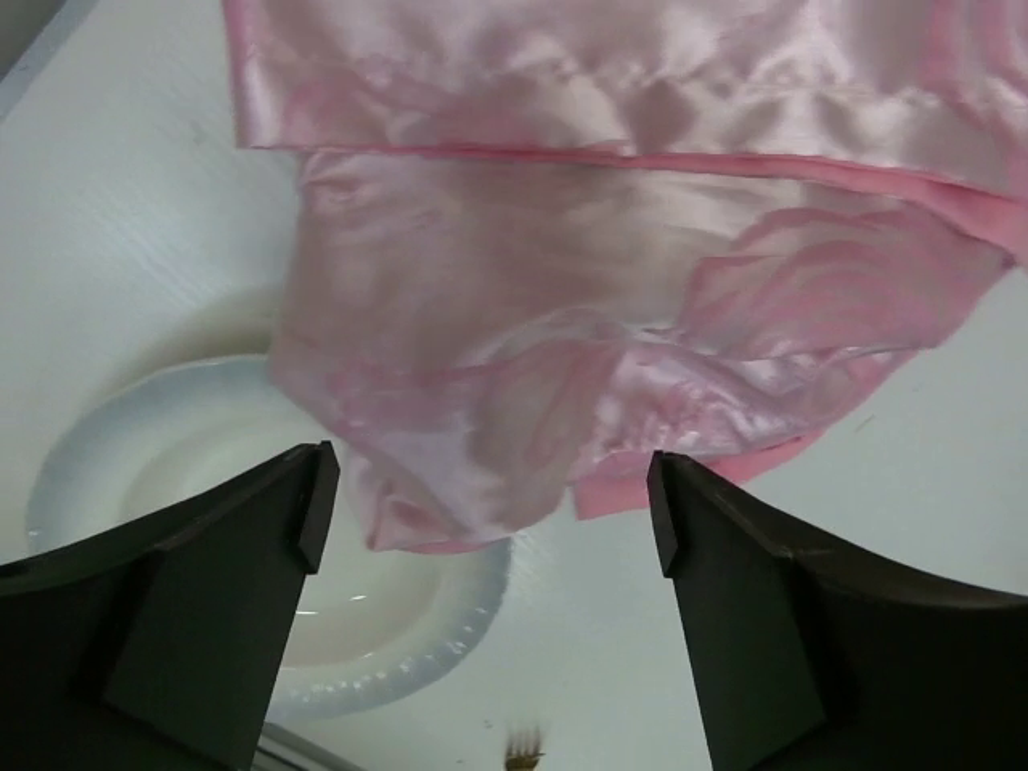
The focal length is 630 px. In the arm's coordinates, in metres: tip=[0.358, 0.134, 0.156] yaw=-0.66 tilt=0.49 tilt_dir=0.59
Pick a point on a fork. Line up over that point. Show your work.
Fork: at (526, 742)
Going straight down, the gripper lands at: (469, 381)
Error right in the image: about 0.039 m
Error up in the image: about -0.311 m
Image right, in the arm's axes = (cos(yaw), sin(yaw)) = (cos(-0.66), sin(-0.66)) = (0.790, -0.613)
Image up, in the arm's axes = (-sin(yaw), cos(yaw)) = (0.613, 0.790)
Move = error right * image right + error up * image up = 0.039 * (0.790, -0.613) + (-0.311) * (0.613, 0.790) = (-0.160, -0.270) m
Target = tip + move = (0.358, 0.134) + (-0.160, -0.270) = (0.198, -0.136) m
Distance to move = sqrt((-0.160)^2 + (-0.270)^2) = 0.314 m
Already lined up (within 0.02 m)? 0.314 >= 0.02, so no
